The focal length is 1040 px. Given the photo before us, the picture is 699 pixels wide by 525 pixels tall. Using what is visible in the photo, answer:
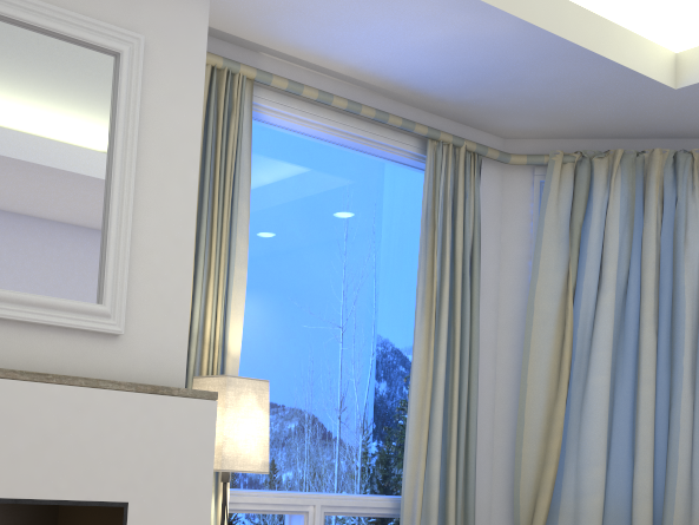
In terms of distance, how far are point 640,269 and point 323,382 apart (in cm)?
153

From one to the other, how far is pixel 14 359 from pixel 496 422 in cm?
250

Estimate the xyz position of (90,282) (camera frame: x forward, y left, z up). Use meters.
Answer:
(3.09, 0.78, -0.06)

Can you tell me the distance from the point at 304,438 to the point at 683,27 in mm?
2250

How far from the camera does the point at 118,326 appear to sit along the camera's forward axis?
312 cm

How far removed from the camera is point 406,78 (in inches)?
171

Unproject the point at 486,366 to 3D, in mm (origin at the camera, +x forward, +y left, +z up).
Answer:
(4761, -618, -472)

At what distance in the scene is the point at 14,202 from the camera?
9.75 feet

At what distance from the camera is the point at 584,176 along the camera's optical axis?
190 inches

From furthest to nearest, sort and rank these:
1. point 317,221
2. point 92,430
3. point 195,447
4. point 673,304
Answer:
point 673,304 > point 317,221 > point 195,447 > point 92,430

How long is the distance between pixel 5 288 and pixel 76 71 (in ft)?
2.31

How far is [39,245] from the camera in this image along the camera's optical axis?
300 cm

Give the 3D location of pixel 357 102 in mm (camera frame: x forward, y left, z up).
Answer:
(4439, -30, 659)

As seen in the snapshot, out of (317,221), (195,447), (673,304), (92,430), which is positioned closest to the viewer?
(92,430)

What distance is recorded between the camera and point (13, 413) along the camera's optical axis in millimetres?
2786

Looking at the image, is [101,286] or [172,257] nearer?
[101,286]

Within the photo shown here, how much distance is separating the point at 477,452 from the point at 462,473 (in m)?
0.25

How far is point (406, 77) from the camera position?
4.33 meters

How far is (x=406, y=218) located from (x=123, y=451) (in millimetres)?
2036

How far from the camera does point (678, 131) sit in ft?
15.9

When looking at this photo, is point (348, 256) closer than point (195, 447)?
No

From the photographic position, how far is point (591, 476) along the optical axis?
4.54 meters

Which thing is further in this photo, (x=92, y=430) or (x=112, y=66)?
(x=112, y=66)
